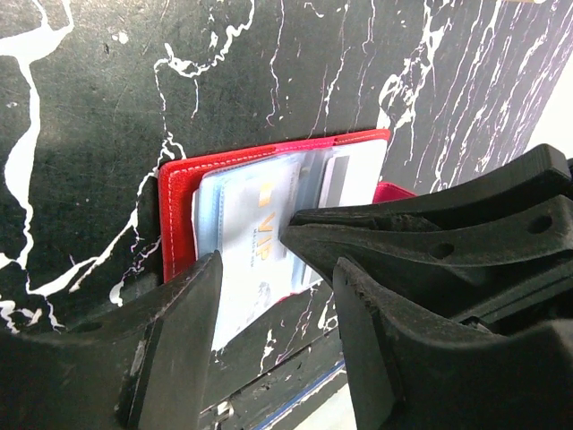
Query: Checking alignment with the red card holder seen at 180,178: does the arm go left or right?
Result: Left
